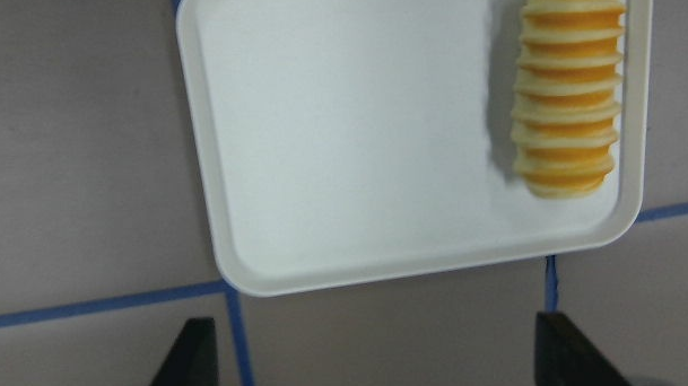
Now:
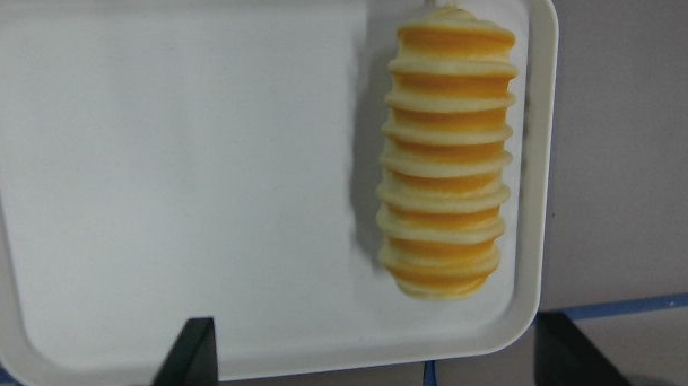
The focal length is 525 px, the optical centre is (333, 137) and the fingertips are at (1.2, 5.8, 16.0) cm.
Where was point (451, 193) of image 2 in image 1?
[579, 107]
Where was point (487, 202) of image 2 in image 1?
[606, 113]
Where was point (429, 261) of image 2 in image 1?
[562, 164]
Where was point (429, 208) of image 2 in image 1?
[563, 120]
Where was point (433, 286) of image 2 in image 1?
[563, 185]
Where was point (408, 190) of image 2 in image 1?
[543, 108]
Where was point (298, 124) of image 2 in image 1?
[445, 65]
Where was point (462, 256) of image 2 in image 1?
[588, 158]
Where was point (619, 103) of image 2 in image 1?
out of view
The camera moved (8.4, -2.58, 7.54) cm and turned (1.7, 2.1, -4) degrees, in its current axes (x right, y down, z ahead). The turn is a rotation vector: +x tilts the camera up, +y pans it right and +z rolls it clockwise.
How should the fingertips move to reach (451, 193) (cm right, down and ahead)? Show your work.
Same point in image 1: (579, 107)
Lens distortion: small
Corrected for the turn = (579, 107) rotated by (-1.7, -2.1, 4) degrees = (557, 139)
Disparity in x = 557 - 451 = 106 px
Pixels from centre = 557 - 333 = 224 px
Depth = (focal length × move right - pixels from centre × move ahead) / disparity = (525 × 8.4 - 224 × 7.54) / 106 = (4410 - 1688.96) / 106 = 2721.04 / 106 = 25.7 cm
Right of the camera = (x - centre x) × depth / focal length = (451 - 333) × 25.7 / 525 = 5.8 cm
Down from the camera = (y - centre y) × depth / focal length = (193 - 137) × 25.7 / 525 = 2.7 cm
Offset = (right, down, depth) - fingertips = (5.8, 2.7, 25.7) - (1.2, 5.8, 16.0) = (4.6, -3.1, 9.7) cm
If I closed now, would that point be between the fingertips? no
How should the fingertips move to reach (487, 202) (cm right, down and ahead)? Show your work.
Same point in image 1: (606, 113)
Lens distortion: small
Corrected for the turn = (606, 113) rotated by (-1.7, -2.1, 4) degrees = (582, 147)
Disparity in x = 582 - 487 = 95 px
Pixels from centre = 582 - 333 = 249 px
Depth = (focal length × move right - pixels from centre × move ahead) / disparity = (525 × 8.4 - 249 × 7.54) / 95 = (4410 - 1877.46) / 95 = 2532.54 / 95 = 26.7 cm
Right of the camera = (x - centre x) × depth / focal length = (487 - 333) × 26.7 / 525 = 7.8 cm
Down from the camera = (y - centre y) × depth / focal length = (202 - 137) × 26.7 / 525 = 3.3 cm
Offset = (right, down, depth) - fingertips = (7.8, 3.3, 26.7) - (1.2, 5.8, 16.0) = (6.6, -2.5, 10.7) cm
If I closed now, would that point be between the fingertips? no
